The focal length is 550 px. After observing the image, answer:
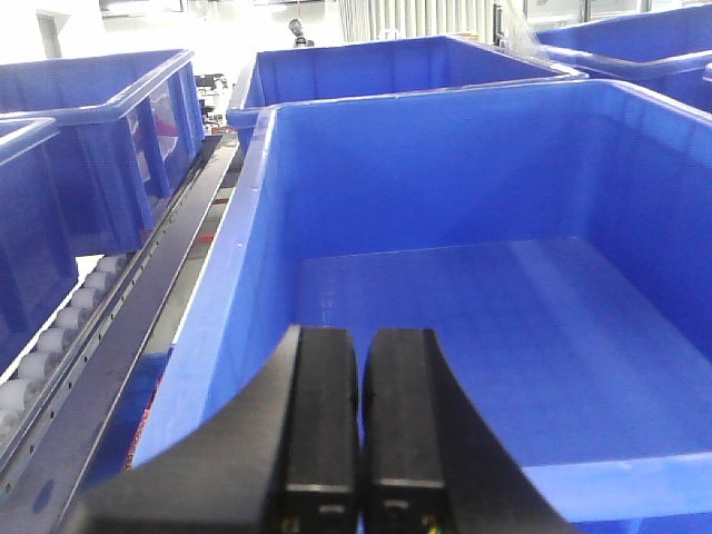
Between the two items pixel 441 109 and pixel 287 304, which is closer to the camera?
pixel 287 304

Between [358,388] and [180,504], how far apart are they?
4.2 cm

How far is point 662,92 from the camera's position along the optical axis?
1.923 feet

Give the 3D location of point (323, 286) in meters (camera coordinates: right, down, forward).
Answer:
(-0.021, 0.042, 0.522)

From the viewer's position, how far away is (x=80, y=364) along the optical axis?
19.65 inches

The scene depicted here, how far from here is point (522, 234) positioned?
56.7cm

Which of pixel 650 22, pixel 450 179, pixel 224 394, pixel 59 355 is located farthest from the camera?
pixel 650 22

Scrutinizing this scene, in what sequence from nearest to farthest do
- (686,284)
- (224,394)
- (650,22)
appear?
(224,394) < (686,284) < (650,22)

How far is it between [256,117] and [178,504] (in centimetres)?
47.9

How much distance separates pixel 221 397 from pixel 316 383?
0.11m

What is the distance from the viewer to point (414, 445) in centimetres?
8.0

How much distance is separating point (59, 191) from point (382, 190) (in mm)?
327

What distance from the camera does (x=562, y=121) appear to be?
52.0 cm

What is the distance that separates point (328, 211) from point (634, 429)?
0.32m

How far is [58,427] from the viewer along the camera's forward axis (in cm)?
38.4

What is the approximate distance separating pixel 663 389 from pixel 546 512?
1.209 feet

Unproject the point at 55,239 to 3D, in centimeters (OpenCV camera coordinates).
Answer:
(-27.3, -0.2, 52.2)

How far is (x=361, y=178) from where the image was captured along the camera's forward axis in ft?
1.77

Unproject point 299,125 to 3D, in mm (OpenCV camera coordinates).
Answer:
(-42, -109, 512)

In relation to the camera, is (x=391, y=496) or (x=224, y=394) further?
(x=224, y=394)

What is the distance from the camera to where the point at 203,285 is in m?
0.23

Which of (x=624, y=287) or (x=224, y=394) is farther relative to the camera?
(x=624, y=287)

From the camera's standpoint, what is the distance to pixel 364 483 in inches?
3.03
